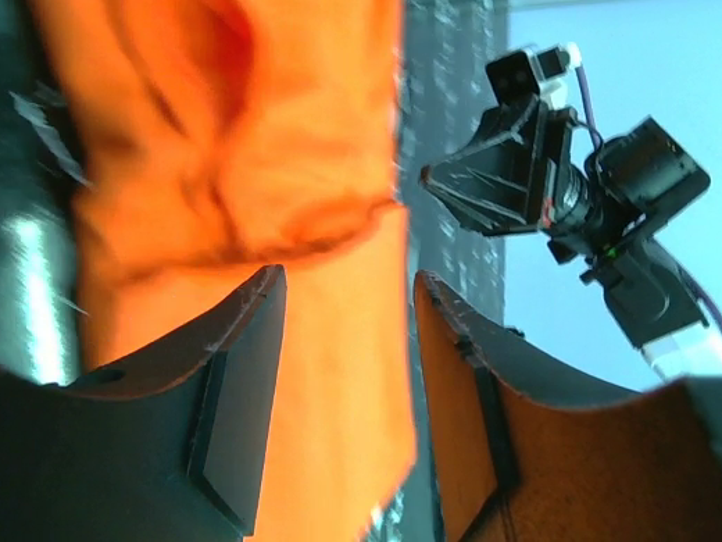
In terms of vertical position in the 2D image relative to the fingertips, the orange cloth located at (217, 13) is further up.
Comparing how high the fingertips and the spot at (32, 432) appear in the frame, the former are higher.
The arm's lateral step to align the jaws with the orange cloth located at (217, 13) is 0.048 m to the left.
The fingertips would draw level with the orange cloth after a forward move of 0.094 m.
